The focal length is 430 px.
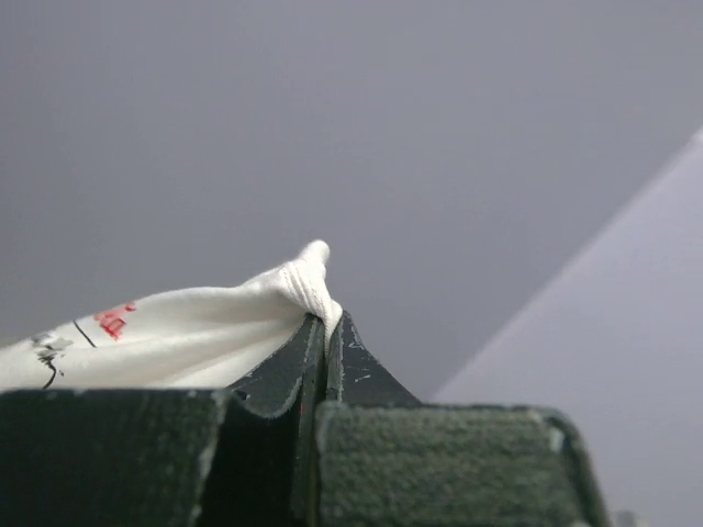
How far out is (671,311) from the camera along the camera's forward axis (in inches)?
31.47

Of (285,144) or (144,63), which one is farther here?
(285,144)

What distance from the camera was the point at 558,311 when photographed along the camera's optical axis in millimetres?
966

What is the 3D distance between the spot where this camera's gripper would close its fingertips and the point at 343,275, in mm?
642

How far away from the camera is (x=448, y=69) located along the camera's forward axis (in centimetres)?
61.9

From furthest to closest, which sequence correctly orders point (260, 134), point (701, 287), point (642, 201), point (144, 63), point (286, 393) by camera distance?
point (642, 201) > point (701, 287) > point (260, 134) > point (144, 63) > point (286, 393)

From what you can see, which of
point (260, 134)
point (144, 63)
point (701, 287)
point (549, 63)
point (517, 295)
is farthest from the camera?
point (517, 295)

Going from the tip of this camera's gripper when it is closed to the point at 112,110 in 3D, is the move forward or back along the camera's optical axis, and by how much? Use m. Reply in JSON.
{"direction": "forward", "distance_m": 0.357}

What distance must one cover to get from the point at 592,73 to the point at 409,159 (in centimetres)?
34.2

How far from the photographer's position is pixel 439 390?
115.8 cm

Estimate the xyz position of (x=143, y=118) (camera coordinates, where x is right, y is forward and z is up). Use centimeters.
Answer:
(-25.3, 52.2, 18.2)

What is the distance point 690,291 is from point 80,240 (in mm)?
1023

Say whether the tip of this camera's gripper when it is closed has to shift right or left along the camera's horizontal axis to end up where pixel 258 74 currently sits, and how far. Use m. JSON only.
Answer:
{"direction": "left", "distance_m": 0.109}

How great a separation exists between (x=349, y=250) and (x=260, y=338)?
606 millimetres

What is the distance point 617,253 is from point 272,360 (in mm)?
996

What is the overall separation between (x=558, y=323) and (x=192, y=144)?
2.731ft

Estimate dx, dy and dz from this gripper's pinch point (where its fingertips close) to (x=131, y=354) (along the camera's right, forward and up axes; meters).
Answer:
(-0.079, 0.017, -0.017)

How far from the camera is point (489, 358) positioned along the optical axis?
1.065 metres

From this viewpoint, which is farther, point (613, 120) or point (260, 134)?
point (613, 120)

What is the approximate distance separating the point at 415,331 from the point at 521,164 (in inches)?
16.41

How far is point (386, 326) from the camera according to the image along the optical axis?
3.040 feet

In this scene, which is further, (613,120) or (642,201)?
(642,201)

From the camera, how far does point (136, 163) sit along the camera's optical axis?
1.810 feet

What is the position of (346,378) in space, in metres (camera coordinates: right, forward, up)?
(-0.001, 0.086, -0.022)

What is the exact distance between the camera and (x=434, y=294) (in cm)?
91.5

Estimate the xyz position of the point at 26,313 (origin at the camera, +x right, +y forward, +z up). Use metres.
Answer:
(-0.476, 0.627, -0.070)

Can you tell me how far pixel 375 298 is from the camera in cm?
85.8
